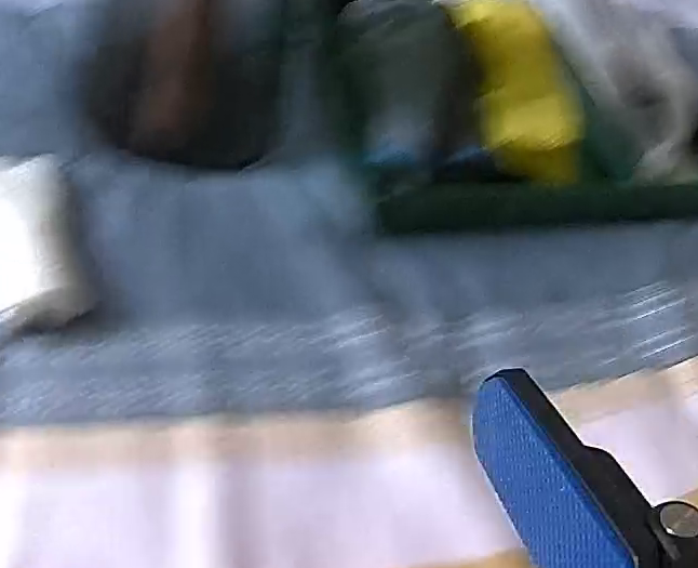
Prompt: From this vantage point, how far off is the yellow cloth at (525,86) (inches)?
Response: 16.1 inches

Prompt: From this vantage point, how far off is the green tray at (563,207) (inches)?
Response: 15.3 inches

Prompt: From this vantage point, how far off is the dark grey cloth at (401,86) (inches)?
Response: 15.1 inches

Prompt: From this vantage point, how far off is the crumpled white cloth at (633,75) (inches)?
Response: 18.9 inches

